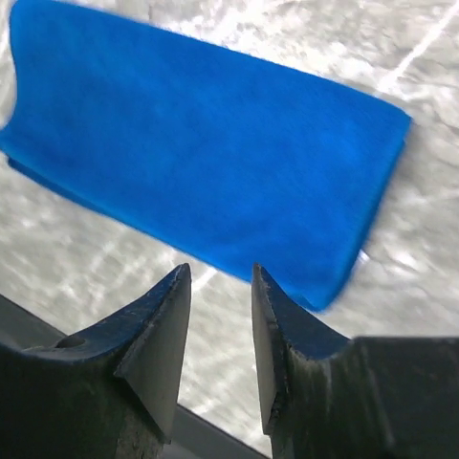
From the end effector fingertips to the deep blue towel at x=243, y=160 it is 13.8 cm.
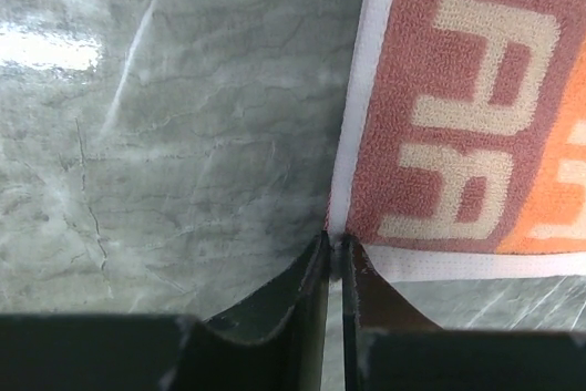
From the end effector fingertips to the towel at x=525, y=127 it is 7.5 cm.
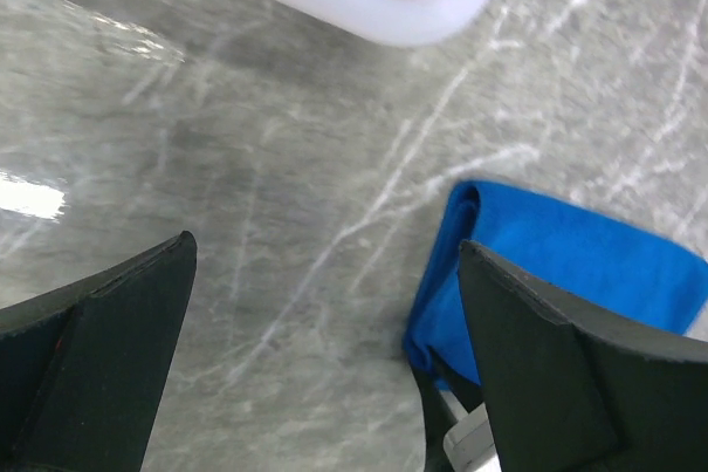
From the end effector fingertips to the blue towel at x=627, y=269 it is 32.9 cm.
